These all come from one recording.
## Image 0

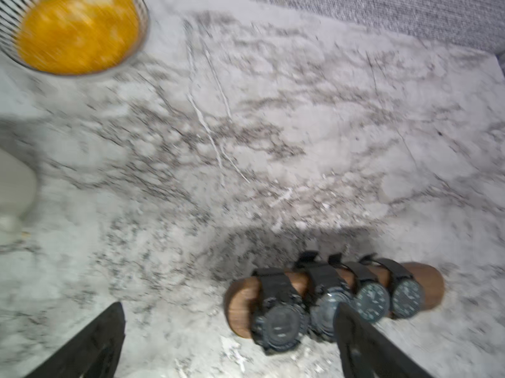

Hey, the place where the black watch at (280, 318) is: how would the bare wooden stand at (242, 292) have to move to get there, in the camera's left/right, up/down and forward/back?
right by 3.0 cm / down by 1.4 cm / back by 1.5 cm
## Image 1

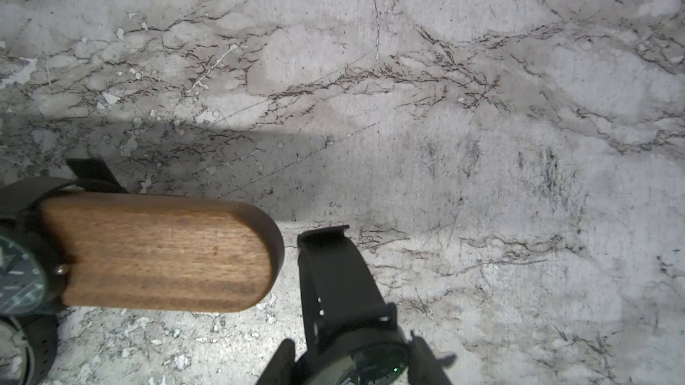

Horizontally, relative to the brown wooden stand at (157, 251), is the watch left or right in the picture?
left
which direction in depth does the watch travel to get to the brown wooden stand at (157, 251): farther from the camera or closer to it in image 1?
closer
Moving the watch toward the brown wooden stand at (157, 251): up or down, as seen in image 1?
up
